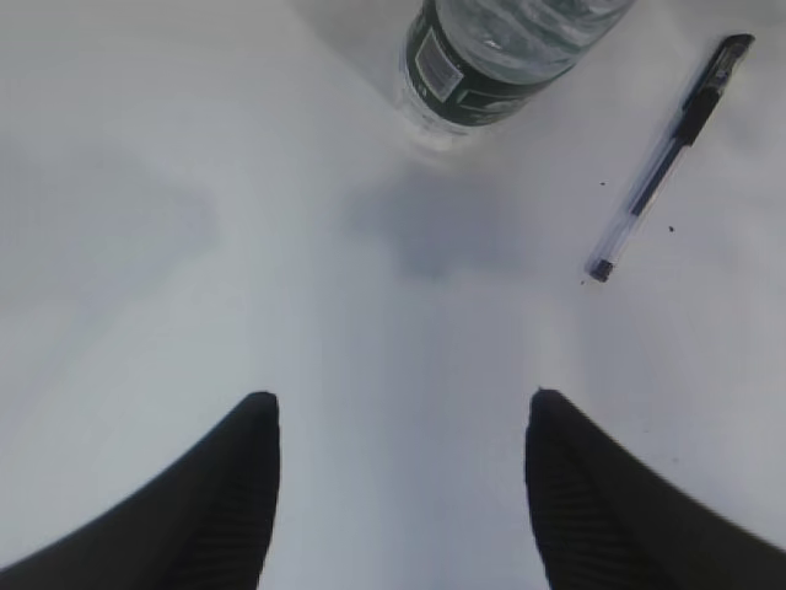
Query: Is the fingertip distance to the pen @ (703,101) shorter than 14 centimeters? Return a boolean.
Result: False
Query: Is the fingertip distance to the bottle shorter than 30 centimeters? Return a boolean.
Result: True
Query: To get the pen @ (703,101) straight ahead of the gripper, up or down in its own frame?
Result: Up
